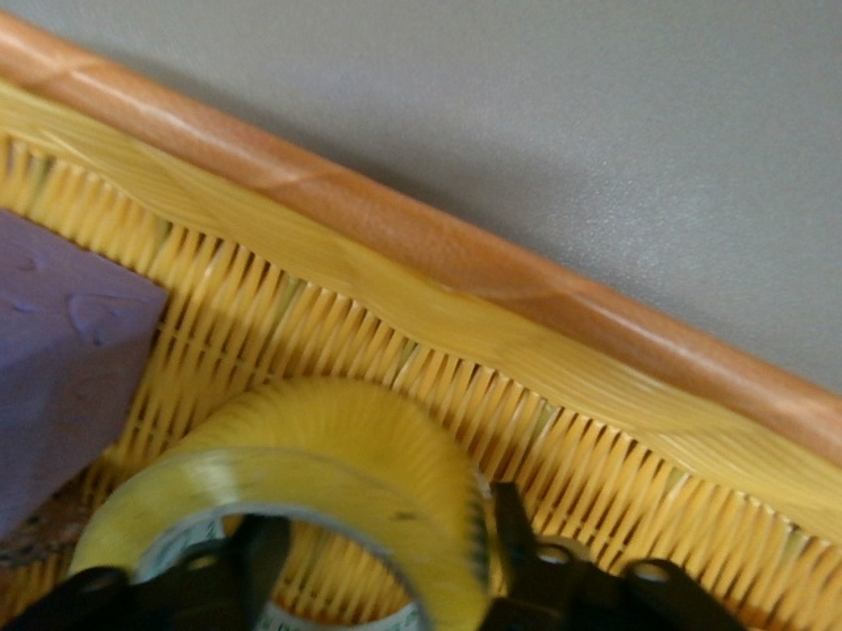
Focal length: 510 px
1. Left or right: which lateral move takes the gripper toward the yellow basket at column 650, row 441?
Right
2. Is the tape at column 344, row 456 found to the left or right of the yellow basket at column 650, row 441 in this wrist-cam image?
Left
